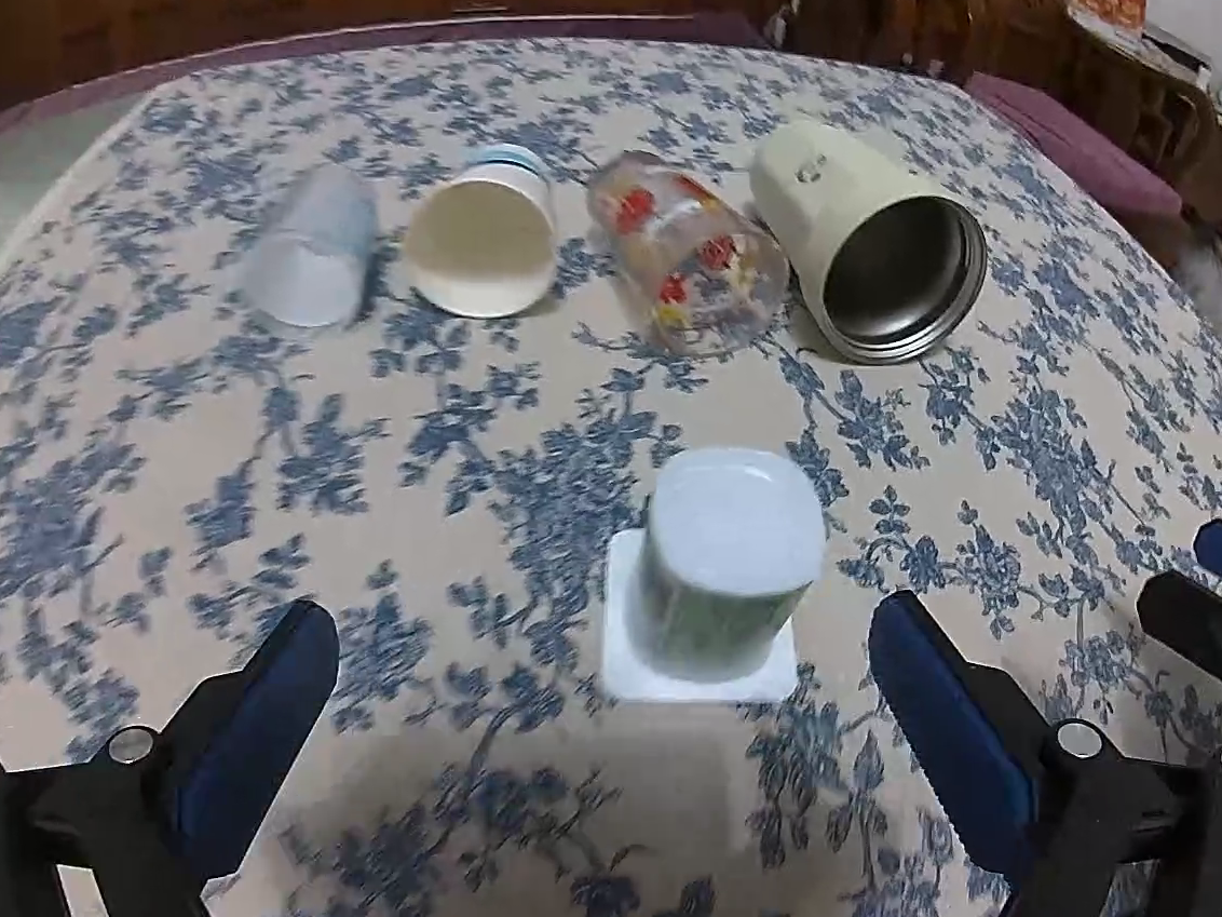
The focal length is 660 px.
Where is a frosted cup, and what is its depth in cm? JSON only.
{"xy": [735, 537], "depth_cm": 16.6}
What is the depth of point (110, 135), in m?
0.479
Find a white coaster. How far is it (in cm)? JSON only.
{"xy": [627, 678], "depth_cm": 19.8}
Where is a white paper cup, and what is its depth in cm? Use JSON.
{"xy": [484, 239], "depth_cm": 28.8}
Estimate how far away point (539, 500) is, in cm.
24.3
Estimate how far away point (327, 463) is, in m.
0.246
